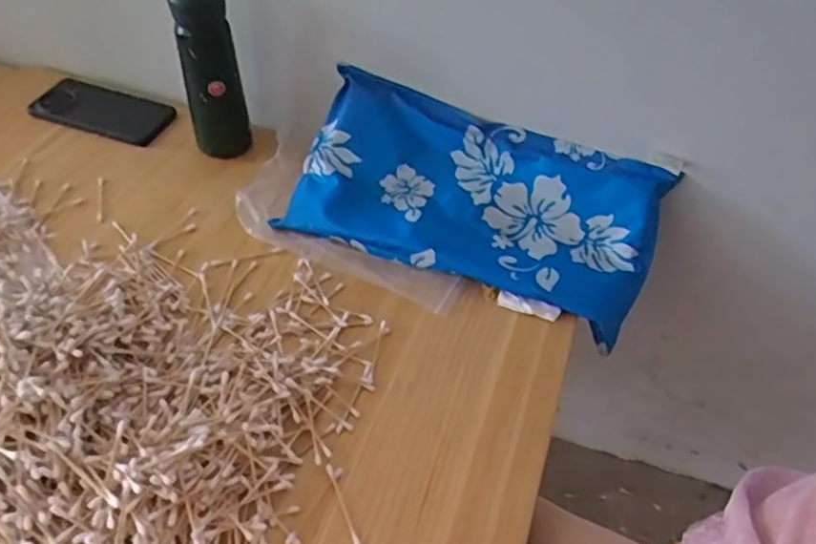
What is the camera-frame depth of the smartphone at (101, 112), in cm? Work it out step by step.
Edge pixels: (41, 95), (165, 128)
True size across the line of sight ≈ 14.9 cm
Size in the image = √((165 - 41)² + (128 - 95)²) = 128 px
Focal length ≈ 660 px
Depth = focal length · true size / size in the image = 660 · 14.9 / 128 = 76.8 cm
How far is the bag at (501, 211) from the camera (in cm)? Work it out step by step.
Edge pixels: (313, 138), (650, 266)
True size across the line of sight ≈ 37.2 cm
Size in the image = √((650 - 313)² + (266 - 138)²) = 360 px
Depth = focal length · true size / size in the image = 660 · 37.2 / 360 = 68.2 cm
